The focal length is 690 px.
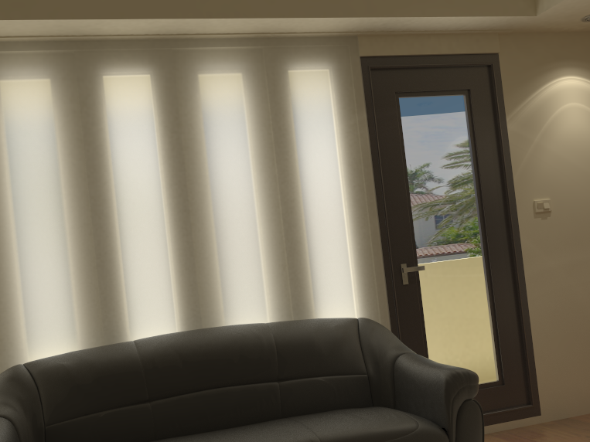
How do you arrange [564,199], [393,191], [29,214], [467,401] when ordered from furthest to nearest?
[564,199] > [393,191] > [29,214] > [467,401]

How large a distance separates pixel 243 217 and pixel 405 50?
60.1 inches

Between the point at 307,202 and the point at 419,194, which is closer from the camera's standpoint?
the point at 307,202

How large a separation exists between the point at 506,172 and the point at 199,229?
211cm

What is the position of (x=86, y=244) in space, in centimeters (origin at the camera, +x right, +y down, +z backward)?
(-115, 13, -371)

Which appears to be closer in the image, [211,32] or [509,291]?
[211,32]

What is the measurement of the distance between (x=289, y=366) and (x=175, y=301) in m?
0.76

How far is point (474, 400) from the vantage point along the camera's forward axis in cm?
324

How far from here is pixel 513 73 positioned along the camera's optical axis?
472 cm

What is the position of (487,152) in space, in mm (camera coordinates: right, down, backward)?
(1268, -449, -4633)

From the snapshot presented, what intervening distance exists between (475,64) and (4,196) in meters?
3.07

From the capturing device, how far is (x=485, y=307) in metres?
4.56

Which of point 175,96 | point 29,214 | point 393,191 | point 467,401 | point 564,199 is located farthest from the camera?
point 564,199

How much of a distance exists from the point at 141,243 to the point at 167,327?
1.63 ft

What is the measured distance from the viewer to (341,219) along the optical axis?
421 centimetres

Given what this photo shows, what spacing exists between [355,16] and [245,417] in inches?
92.3

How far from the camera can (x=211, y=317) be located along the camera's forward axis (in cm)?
390

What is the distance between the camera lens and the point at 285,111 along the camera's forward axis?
13.6ft

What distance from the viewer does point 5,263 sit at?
357 centimetres

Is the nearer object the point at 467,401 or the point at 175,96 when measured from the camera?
the point at 467,401

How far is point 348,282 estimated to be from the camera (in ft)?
13.7

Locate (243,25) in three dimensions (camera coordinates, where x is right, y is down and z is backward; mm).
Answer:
(-297, -1110, -3945)

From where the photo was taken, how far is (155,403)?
3.33m
